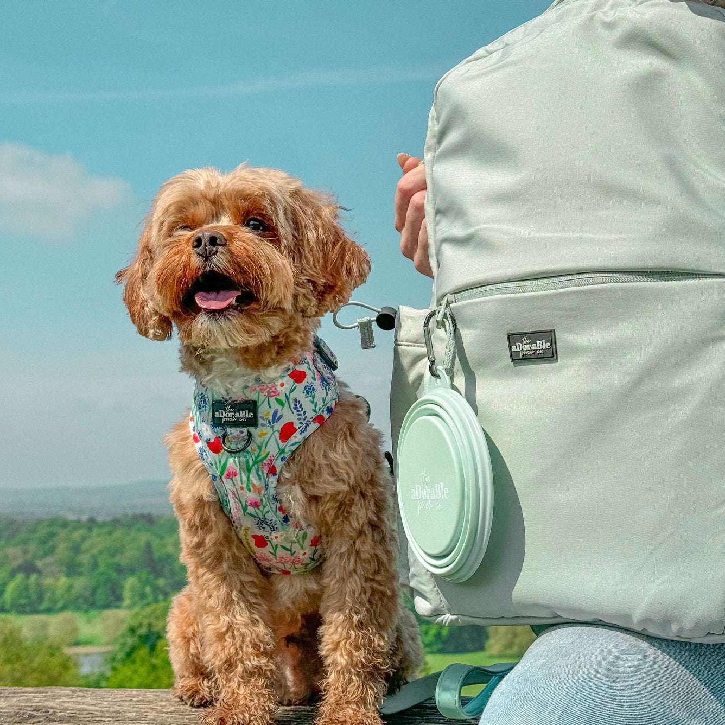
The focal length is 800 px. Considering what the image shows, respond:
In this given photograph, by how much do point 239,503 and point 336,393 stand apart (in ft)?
1.49

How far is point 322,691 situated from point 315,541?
0.53m

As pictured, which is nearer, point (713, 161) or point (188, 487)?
point (713, 161)

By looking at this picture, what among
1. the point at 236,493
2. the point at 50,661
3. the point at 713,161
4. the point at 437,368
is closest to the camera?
the point at 713,161

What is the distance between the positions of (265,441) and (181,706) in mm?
1076

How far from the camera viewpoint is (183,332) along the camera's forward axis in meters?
2.50

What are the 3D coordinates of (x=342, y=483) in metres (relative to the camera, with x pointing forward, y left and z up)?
(2.38, 0.06, -0.36)

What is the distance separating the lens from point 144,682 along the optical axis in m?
6.15

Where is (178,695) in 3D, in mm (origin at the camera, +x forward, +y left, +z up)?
(2793, 640, -1160)

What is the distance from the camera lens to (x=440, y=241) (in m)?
1.76

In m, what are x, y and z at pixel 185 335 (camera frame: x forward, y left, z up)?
(2.49, 0.55, 0.08)

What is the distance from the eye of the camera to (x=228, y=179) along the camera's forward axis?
8.51ft

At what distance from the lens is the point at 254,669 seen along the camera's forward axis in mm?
2486

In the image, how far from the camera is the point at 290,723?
8.34 ft

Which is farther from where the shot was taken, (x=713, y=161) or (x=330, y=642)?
(x=330, y=642)

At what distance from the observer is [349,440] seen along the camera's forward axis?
2432mm

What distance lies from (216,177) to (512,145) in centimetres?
132

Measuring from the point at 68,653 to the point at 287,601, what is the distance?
717cm

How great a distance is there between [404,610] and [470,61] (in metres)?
1.87

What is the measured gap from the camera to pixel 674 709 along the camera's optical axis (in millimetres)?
1322

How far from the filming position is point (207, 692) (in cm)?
276

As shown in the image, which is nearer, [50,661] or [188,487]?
[188,487]

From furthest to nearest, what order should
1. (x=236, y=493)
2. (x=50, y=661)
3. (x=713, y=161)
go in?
(x=50, y=661) → (x=236, y=493) → (x=713, y=161)
